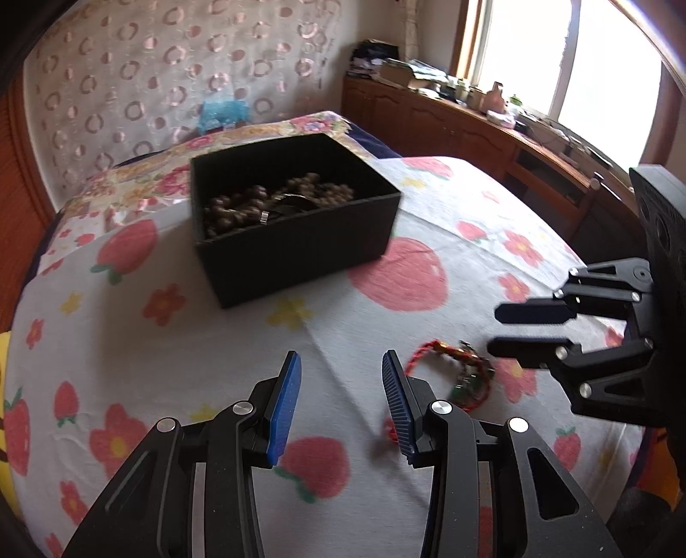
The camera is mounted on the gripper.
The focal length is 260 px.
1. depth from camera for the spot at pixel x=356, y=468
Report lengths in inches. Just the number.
4.3
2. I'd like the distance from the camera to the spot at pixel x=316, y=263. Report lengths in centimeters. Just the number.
16.6
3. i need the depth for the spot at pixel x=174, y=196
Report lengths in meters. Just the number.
0.691
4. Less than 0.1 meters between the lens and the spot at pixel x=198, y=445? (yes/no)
Yes
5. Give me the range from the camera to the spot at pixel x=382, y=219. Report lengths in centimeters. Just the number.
16.4
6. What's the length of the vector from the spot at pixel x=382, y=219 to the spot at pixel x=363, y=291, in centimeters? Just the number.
4.9
